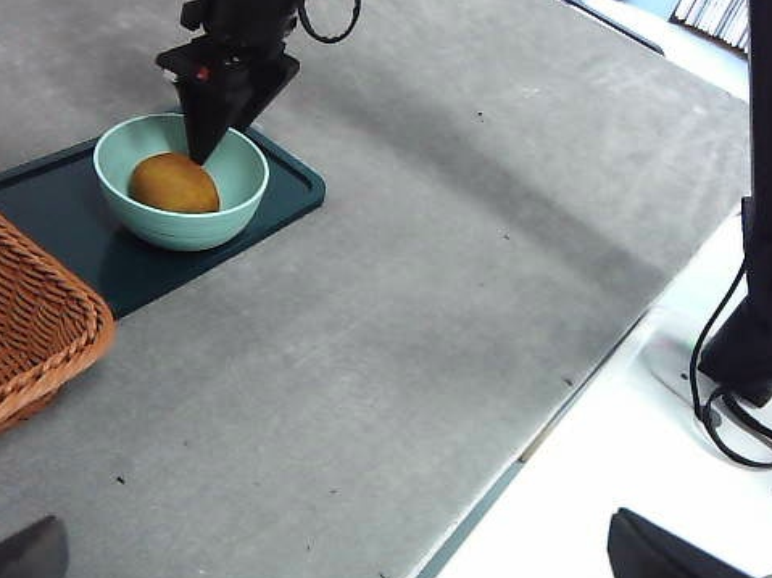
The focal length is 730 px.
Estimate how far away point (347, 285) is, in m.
0.55
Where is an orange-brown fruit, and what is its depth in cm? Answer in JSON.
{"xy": [173, 181], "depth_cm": 52.0}
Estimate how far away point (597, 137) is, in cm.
78.5
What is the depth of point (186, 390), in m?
0.46
